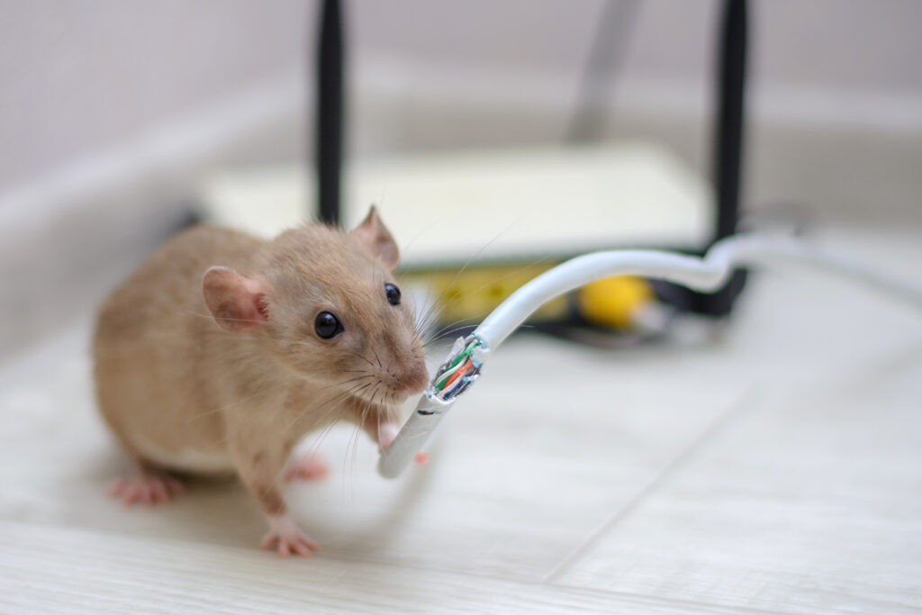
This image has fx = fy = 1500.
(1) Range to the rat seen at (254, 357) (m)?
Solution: roughly 0.325 m
